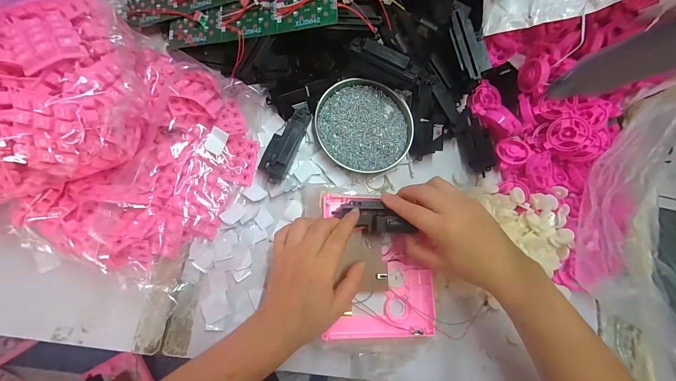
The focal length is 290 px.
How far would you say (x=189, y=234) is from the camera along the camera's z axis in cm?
35.3

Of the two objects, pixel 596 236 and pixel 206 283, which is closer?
pixel 206 283

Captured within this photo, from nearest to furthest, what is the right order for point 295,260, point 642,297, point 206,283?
point 295,260 < point 206,283 < point 642,297

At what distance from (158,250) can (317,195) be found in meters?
0.190

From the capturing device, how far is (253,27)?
350mm

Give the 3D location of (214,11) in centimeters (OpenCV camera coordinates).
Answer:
(-15.4, -22.2, 36.3)

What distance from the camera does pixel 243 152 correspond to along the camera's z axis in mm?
381

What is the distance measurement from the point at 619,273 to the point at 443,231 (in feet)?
1.109

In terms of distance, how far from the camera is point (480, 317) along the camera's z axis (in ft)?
1.298

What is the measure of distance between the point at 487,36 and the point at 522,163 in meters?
0.184

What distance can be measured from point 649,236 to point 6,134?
2.538 ft

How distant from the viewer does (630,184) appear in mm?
415

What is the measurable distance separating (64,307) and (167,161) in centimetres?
19.7

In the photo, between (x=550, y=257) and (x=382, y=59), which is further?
(x=550, y=257)

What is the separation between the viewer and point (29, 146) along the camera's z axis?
24.4cm

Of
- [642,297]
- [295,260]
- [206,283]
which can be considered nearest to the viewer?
[295,260]

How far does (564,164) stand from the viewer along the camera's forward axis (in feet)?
1.477

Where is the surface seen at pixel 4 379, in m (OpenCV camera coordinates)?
(-0.954, 0.541, 0.832)

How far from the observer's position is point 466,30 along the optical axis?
0.388 meters

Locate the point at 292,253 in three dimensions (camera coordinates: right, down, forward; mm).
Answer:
(-48, 67, 306)

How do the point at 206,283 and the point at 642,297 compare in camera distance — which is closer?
the point at 206,283

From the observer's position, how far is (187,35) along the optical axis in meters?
0.366

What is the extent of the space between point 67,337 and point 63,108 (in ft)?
0.835
